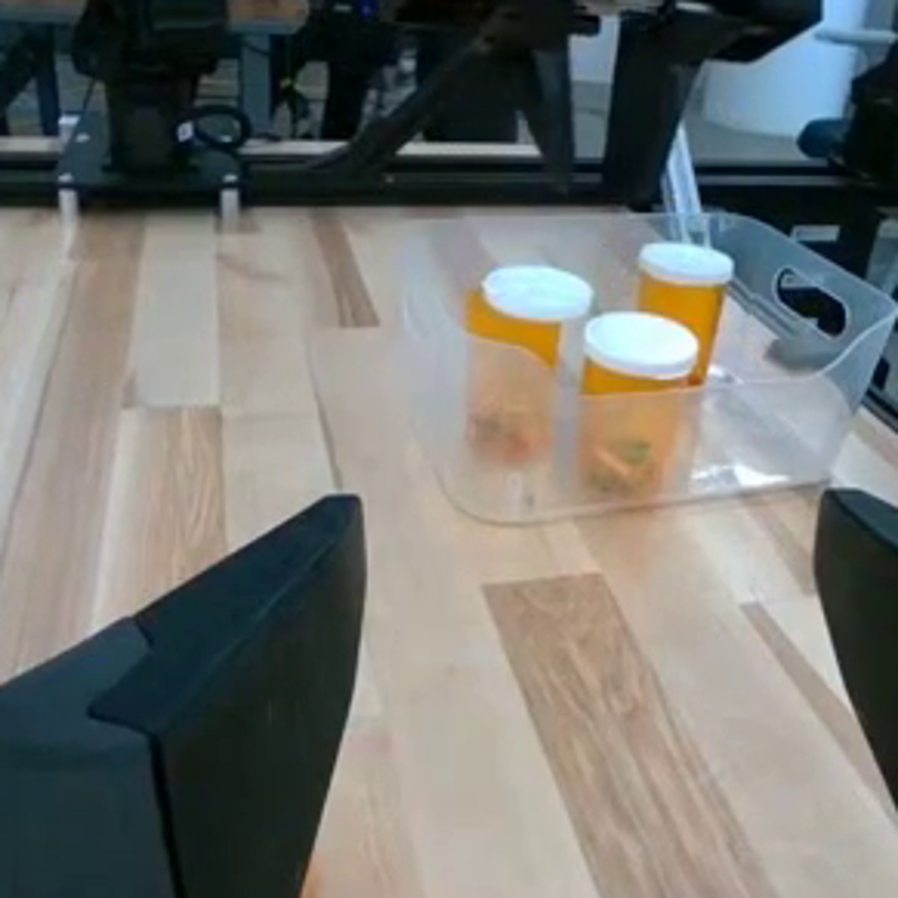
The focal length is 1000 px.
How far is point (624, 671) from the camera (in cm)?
33.4
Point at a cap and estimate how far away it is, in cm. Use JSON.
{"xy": [677, 260], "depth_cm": 43.8}
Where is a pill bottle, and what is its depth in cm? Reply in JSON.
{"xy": [643, 350], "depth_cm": 39.5}
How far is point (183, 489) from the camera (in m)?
0.405
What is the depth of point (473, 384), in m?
0.374
